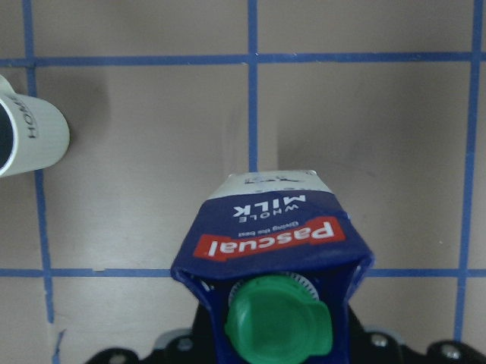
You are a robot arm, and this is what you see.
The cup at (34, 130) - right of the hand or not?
no
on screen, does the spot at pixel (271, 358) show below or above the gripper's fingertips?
The spot at pixel (271, 358) appears below the gripper's fingertips in the photo.
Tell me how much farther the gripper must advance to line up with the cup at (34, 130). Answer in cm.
The cup at (34, 130): 17.3 centimeters.
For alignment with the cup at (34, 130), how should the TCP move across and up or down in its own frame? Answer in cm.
It's 20.5 centimeters left and 8.6 centimeters up in the gripper's frame.
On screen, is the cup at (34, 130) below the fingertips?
No.
